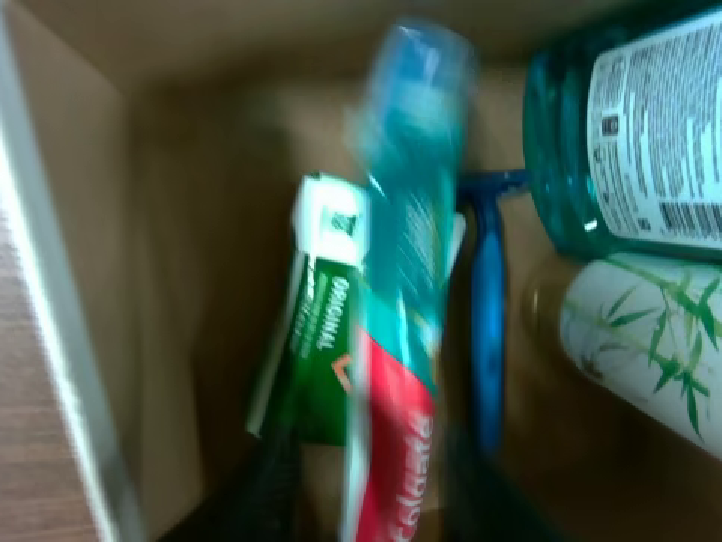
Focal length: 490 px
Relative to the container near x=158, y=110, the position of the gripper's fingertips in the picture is lower.
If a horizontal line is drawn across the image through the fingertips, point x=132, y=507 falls below it.
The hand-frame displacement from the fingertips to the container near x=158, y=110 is 2.8 inches left, 1.9 inches up and 3.8 inches forward.
